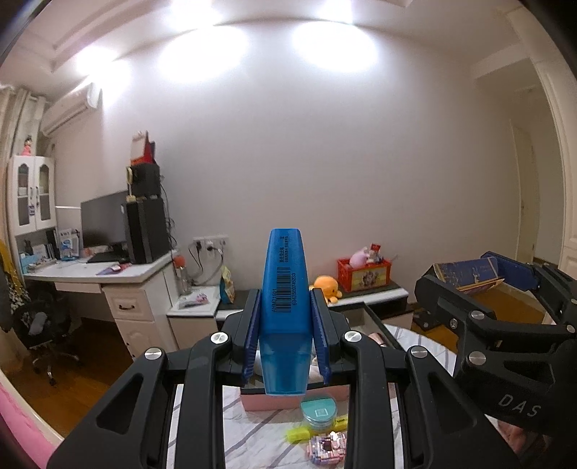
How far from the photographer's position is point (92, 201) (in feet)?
3.84

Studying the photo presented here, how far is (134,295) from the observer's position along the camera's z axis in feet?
3.00

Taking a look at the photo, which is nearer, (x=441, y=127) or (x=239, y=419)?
(x=239, y=419)

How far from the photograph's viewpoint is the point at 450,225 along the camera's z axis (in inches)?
62.01

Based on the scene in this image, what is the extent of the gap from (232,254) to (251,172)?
22.07 inches

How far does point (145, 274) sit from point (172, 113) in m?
1.12

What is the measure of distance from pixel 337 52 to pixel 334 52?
0.083 feet

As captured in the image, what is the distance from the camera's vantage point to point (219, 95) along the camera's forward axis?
1275 millimetres

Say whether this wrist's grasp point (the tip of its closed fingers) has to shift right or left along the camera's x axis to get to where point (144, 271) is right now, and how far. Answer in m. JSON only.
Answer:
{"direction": "left", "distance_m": 0.712}

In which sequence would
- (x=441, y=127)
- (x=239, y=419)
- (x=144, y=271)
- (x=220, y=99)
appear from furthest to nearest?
(x=441, y=127)
(x=220, y=99)
(x=144, y=271)
(x=239, y=419)

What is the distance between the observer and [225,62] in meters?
1.23

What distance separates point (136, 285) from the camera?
0.92m

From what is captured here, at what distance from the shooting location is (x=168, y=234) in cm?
138.9

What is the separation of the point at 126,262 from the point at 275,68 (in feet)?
5.44

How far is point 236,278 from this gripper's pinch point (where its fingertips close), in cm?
142.6

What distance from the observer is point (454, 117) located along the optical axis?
1.41m

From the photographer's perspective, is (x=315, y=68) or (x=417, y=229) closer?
(x=315, y=68)

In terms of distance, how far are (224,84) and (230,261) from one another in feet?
4.14

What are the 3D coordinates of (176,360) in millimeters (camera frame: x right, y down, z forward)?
(-39, 45, 65)

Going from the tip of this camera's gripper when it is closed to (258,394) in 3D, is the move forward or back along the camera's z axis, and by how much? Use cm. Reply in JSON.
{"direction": "forward", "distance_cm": 13.9}

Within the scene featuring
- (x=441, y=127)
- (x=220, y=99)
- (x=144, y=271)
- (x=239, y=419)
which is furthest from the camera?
(x=441, y=127)

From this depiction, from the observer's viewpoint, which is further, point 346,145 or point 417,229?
point 417,229

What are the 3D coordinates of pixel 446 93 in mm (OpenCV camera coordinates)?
(1586, -1387, 1357)

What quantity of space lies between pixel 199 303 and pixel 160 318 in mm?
264

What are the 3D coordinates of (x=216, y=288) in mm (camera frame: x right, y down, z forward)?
(-449, 342, 1435)

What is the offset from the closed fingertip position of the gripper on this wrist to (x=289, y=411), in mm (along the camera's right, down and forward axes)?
(10, 239, 141)

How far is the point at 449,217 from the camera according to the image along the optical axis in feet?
5.12
